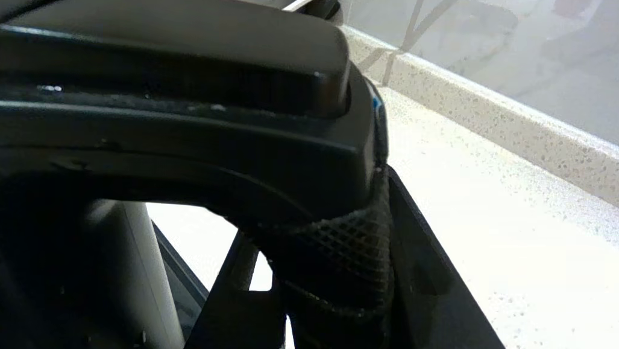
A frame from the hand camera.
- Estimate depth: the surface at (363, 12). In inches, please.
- ~21.1 inches
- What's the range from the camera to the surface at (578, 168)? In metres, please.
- ~0.378 metres
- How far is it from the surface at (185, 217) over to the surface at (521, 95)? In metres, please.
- ~0.365 metres
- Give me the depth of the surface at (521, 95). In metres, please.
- ~0.419 metres
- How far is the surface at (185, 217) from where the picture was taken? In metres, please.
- ~0.281 metres
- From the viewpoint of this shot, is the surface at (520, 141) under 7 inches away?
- no
